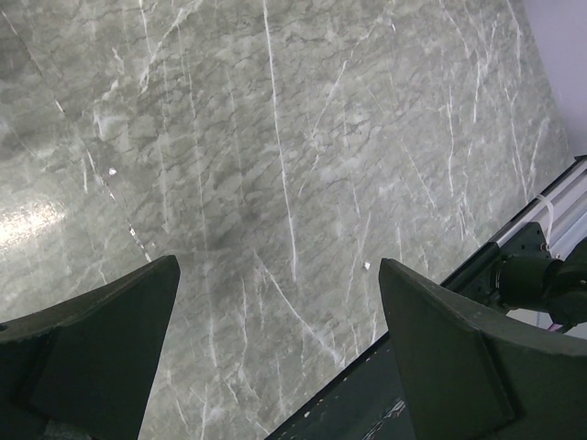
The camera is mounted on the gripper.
Distance of the point at (292, 385) from the lens?
(A) 32.2 centimetres
(B) 21.7 centimetres
(A)
From the camera's point of view, which is nearer: the point at (93, 195) or the point at (457, 150)?
(A) the point at (457, 150)
(B) the point at (93, 195)
(B)
Of the point at (151, 228) and the point at (539, 54), which one is farther from the camera?
(A) the point at (539, 54)
(B) the point at (151, 228)
(A)
So how far is the point at (151, 228) from the point at (93, 195)?
(A) 19.1 centimetres
(B) 4.7 centimetres
(C) 11.9 centimetres
(D) 7.5 centimetres
(B)
Where along the depth axis is the point at (436, 187), counting from the camera?
(A) 85.0 centimetres
(B) 41.2 centimetres
(B)
Let me know the depth of the point at (259, 368).
(A) 54.6 centimetres
(B) 30.9 centimetres
(B)
